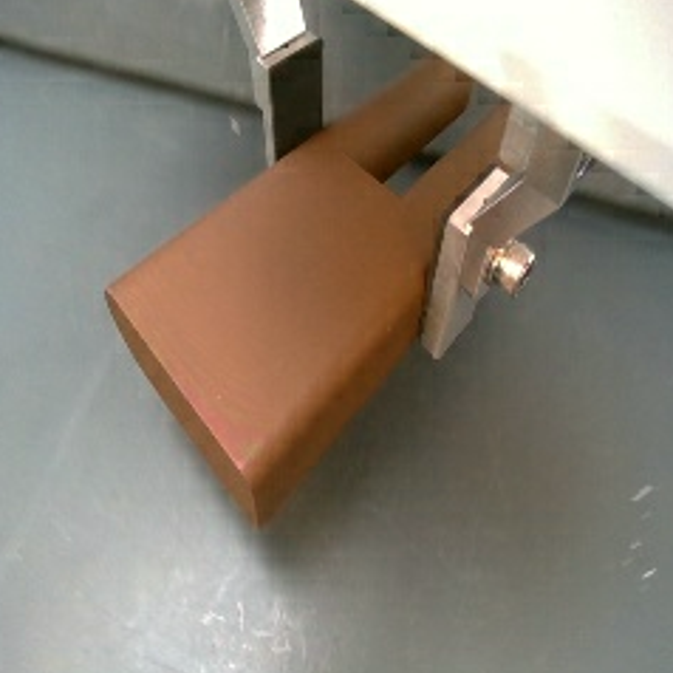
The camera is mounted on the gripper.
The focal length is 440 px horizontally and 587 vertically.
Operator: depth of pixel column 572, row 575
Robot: Roughly 0.139m from the viewpoint.
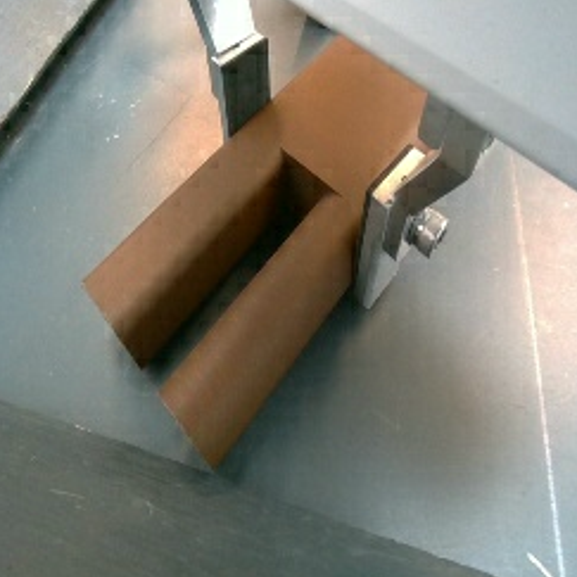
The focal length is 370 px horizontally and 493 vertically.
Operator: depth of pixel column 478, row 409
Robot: Roughly 0.122m from the viewpoint.
